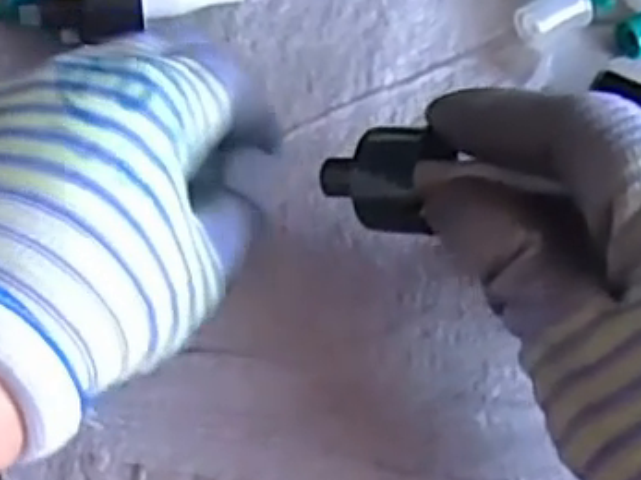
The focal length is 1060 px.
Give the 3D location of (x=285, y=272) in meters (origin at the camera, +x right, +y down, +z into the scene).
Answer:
(-0.012, 0.011, 0.350)

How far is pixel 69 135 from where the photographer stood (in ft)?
0.857

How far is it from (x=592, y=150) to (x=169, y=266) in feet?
0.345

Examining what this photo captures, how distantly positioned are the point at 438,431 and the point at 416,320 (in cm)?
3.6

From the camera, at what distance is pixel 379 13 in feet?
1.267

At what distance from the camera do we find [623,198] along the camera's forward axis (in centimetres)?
25.7

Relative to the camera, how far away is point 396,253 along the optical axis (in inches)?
14.10

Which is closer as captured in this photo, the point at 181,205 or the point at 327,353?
the point at 181,205

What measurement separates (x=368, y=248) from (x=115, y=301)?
12.1 centimetres

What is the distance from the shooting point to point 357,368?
344 mm

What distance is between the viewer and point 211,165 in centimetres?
33.9

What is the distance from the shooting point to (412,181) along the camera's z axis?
0.991ft

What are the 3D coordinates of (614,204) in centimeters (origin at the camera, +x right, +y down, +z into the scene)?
(6.6, -0.8, 25.9)

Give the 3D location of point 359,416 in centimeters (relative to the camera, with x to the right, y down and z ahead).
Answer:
(1.1, 5.5, 34.0)

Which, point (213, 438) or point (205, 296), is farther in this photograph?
point (213, 438)

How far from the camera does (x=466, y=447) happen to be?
34.4 cm

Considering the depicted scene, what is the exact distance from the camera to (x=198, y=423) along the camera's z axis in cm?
33.3

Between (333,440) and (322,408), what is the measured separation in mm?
10

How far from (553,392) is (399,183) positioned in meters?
0.071

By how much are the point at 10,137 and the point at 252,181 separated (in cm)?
10.6
